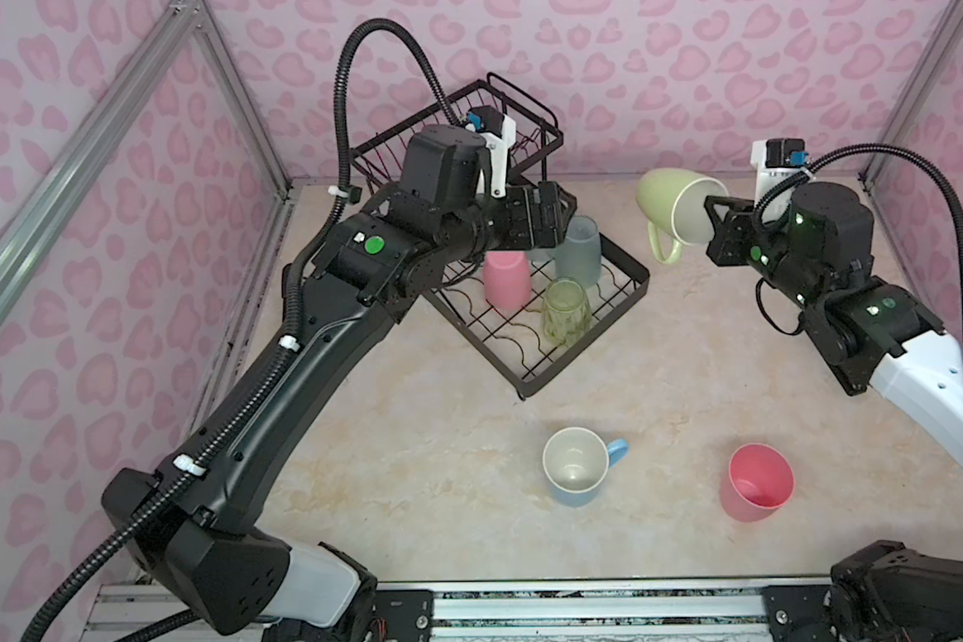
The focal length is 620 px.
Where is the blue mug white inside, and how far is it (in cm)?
(577, 460), 86.5 cm
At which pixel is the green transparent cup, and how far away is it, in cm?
(567, 314), 91.9 cm
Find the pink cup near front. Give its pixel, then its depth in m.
(758, 481), 0.848 m
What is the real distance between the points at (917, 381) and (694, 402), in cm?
47.2
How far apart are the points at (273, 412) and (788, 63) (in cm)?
98.0
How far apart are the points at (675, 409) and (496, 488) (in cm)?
28.7
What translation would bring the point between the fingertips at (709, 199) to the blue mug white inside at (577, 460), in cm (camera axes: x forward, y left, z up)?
10.4, 15.7, -35.9
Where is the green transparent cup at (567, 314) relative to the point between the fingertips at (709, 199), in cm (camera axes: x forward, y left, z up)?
15.9, 16.9, -16.3
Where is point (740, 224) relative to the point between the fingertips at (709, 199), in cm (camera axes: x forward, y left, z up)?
-10.3, -0.5, -3.2
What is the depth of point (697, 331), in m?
1.018
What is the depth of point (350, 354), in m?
0.468
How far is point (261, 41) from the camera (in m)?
1.026
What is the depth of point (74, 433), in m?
0.747
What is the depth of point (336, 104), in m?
0.511
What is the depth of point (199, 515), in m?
0.393
